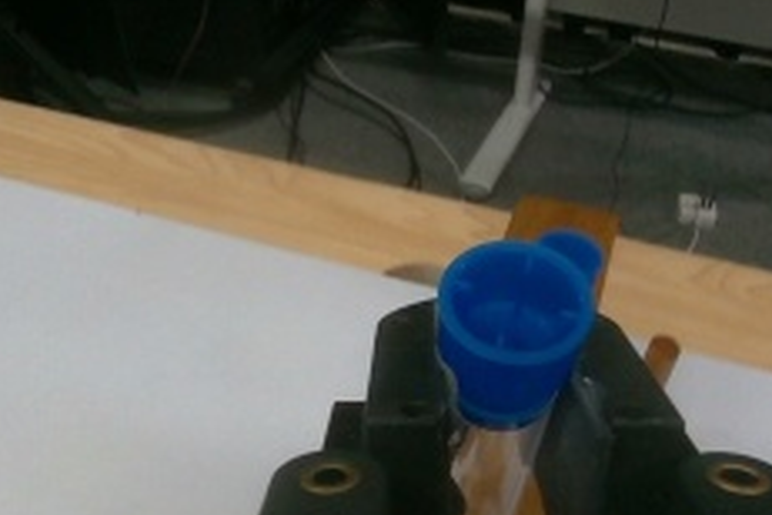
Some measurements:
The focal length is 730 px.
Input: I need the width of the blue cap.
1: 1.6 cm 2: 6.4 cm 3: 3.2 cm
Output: 1
